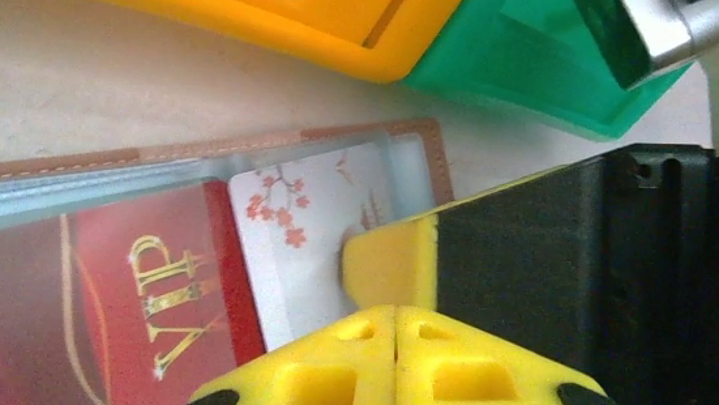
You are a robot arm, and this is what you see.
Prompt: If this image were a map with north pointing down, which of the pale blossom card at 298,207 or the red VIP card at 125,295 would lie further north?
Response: the red VIP card

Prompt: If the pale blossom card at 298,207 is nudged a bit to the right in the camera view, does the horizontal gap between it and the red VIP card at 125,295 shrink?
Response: no

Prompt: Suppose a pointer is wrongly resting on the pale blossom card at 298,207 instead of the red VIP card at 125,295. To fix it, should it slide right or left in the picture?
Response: left

